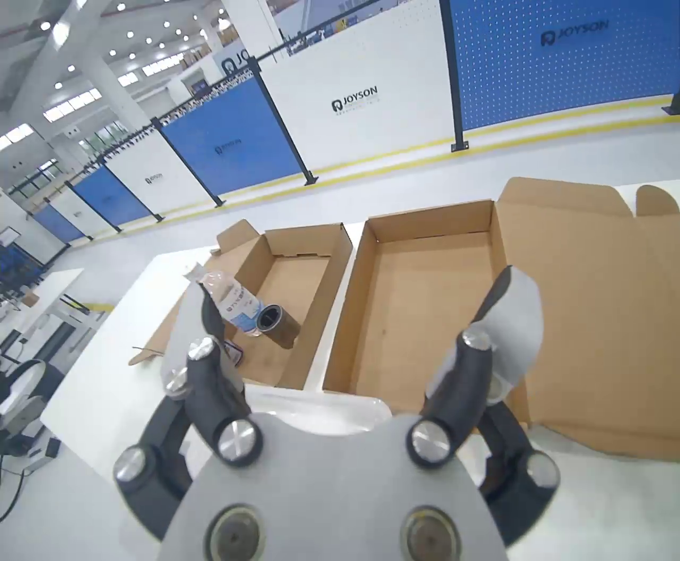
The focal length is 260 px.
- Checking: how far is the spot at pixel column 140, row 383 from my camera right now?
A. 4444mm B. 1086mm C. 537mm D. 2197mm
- C
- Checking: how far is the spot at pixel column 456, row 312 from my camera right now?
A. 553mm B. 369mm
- B
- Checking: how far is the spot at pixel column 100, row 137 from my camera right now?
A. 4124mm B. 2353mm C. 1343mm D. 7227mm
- A
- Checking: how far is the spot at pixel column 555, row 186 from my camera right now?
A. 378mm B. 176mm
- A
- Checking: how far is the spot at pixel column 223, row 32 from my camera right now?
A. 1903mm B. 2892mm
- B
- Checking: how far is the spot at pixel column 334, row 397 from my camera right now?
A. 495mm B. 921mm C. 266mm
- C
